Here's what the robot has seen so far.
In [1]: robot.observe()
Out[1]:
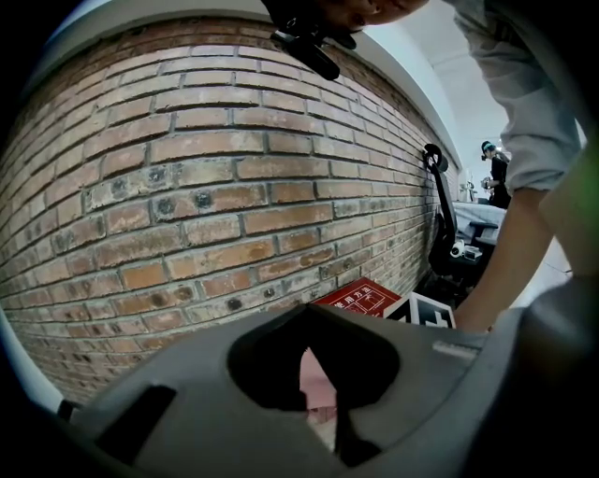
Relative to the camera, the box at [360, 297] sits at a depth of 381 millimeters.
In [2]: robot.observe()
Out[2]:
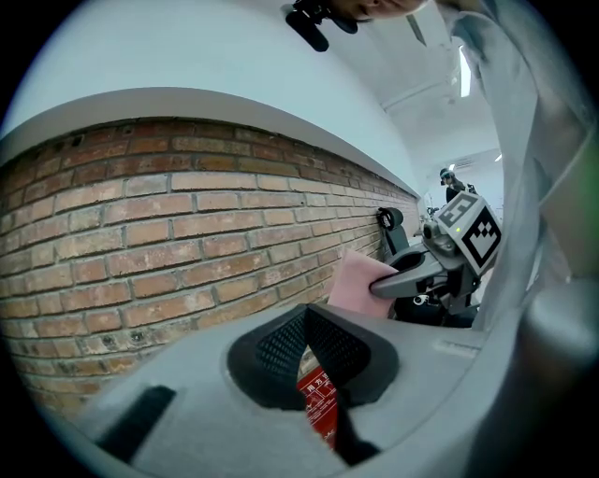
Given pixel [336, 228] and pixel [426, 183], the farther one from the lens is pixel [426, 183].
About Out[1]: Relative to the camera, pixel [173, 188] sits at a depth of 204 millimeters.
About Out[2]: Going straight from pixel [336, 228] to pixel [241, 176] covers 437 millimeters.
